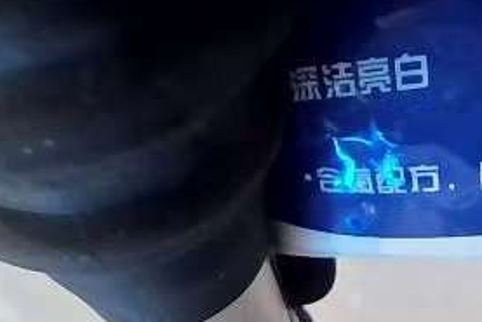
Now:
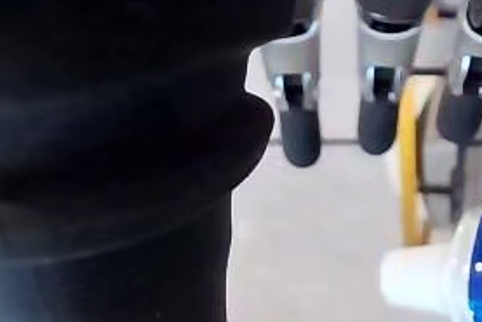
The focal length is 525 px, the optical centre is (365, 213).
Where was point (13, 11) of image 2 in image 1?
on the gripper
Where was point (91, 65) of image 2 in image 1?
on the gripper
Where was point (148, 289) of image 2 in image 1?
on the gripper
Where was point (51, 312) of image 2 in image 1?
on the gripper
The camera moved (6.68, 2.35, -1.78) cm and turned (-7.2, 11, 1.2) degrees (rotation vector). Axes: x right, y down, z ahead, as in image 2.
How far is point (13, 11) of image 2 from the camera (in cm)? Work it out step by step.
In image 1: it moves with the camera, so can't triangulate
Estimated depth ≈ 4.1 cm
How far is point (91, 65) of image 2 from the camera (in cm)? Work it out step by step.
In image 1: it moves with the camera, so can't triangulate
Estimated depth ≈ 4.6 cm
